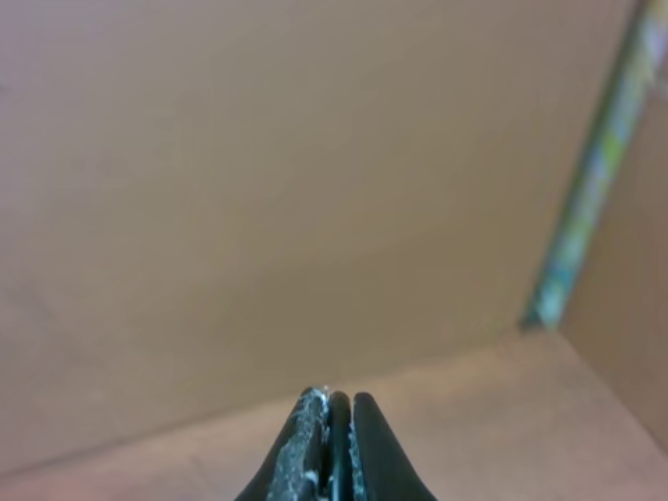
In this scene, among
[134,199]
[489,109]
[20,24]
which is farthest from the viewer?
[489,109]

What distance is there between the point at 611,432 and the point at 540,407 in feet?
0.32

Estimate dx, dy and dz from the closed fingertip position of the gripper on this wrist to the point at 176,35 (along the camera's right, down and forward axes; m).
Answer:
(-0.138, -0.219, 0.294)

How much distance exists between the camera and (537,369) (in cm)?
73.2

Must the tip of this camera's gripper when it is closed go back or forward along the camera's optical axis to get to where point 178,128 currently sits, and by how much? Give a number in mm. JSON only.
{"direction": "forward", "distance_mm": 340}

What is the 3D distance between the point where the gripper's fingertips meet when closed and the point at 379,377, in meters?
0.68

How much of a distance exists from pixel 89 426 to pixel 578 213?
764 millimetres

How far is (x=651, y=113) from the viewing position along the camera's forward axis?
52.8cm

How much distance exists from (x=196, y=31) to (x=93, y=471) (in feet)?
2.02

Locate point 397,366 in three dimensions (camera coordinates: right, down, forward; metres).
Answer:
(0.105, 0.192, 0.746)

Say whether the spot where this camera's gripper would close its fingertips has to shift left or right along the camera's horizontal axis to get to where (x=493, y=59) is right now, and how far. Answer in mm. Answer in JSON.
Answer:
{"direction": "right", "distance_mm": 169}

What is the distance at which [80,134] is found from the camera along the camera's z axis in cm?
41.6

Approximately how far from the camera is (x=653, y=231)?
56.3cm

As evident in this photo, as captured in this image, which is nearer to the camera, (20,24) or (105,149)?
(20,24)

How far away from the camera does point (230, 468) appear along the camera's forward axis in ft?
2.11

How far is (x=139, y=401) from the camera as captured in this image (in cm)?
63.3

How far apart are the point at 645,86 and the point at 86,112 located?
614mm

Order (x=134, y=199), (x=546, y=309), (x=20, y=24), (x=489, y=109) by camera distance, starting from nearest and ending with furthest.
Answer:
(x=20, y=24), (x=134, y=199), (x=489, y=109), (x=546, y=309)

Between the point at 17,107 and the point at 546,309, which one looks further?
the point at 546,309

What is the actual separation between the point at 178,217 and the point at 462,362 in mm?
519

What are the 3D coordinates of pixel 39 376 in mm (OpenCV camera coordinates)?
(-361, 155, 563)

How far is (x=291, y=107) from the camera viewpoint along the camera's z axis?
1.479 feet

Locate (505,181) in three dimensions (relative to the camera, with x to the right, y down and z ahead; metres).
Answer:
(0.225, -0.090, 0.582)

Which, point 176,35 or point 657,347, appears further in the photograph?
point 657,347

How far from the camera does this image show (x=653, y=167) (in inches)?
21.36

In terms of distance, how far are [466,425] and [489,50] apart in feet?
1.68

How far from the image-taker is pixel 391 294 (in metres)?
0.64
